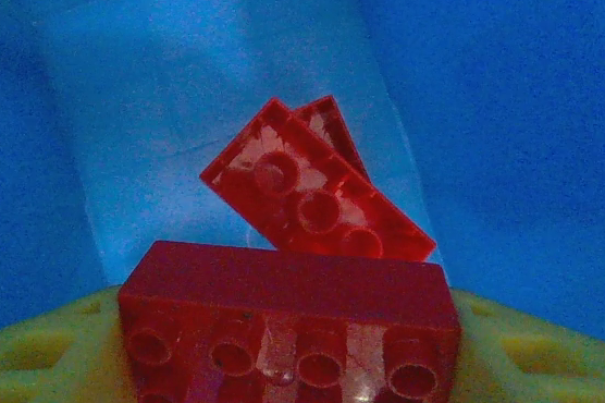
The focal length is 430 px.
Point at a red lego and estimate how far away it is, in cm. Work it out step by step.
Pixel: (254, 334)
Edge pixels: (123, 330), (460, 337)
Apparent span = √((460 - 123)² + (337 - 330)²) = 337 px
Physical span ≈ 6.0 cm
Depth = focal length · physical span / apparent span = 430 · 6.0 / 337 = 7.7 cm
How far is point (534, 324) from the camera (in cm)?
7.3
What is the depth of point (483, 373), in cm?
6.5
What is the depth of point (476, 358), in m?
0.069
